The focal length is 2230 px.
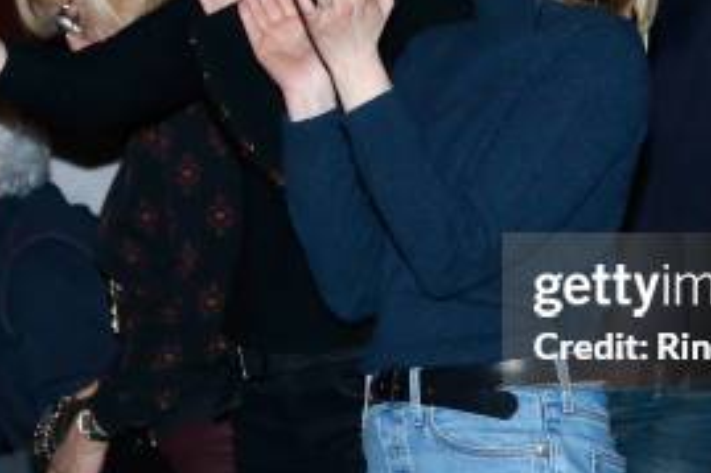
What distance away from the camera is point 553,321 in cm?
225

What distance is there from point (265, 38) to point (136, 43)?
0.29 m

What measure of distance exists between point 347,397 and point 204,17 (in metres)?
0.46

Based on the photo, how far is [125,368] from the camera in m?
2.72

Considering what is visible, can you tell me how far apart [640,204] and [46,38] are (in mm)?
1003

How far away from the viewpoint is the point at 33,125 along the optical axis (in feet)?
11.0

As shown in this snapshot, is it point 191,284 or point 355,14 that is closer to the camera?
point 355,14

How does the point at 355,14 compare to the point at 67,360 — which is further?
the point at 67,360

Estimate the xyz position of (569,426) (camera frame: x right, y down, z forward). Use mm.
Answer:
(211, 187, 2202)

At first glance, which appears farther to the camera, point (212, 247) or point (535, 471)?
point (212, 247)

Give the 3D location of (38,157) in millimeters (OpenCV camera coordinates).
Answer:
(-476, -119, 3338)

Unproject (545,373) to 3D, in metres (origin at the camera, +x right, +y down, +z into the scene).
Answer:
(0.19, 0.14, 2.20)

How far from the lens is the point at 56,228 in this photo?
3.10m

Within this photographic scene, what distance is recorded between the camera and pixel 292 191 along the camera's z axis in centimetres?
230

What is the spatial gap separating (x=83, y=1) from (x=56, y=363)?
493 millimetres

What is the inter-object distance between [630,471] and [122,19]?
95cm

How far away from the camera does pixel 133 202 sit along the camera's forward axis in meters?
2.77

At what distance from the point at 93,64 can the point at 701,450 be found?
1078mm

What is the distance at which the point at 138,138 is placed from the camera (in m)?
2.77

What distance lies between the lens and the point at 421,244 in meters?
2.16

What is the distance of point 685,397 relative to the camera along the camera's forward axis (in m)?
3.08
